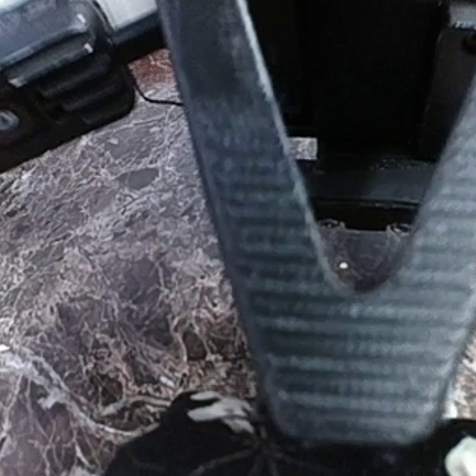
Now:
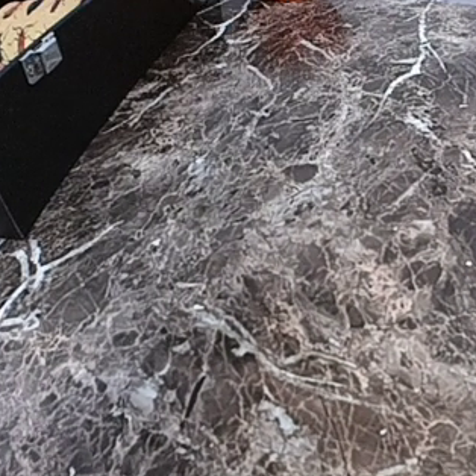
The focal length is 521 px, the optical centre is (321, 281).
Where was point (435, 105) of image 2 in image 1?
hidden
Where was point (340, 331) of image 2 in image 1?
[174, 366]
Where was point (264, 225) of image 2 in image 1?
[88, 241]
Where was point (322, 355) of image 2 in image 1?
[150, 400]
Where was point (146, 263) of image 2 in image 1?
out of view
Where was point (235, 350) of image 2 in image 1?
[42, 401]
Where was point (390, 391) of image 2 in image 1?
hidden
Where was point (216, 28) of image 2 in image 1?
hidden
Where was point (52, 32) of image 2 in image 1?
out of view
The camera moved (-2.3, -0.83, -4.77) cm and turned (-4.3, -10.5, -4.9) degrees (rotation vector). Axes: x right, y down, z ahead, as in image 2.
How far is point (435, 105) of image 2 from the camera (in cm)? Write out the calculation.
Same point in image 1: hidden, so can't triangulate
Depth by eye: about 29.4 cm
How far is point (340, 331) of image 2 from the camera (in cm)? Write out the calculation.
Same point in image 1: (174, 366)
Lens distortion: too large to triangulate
Depth by eye: about 19.3 cm
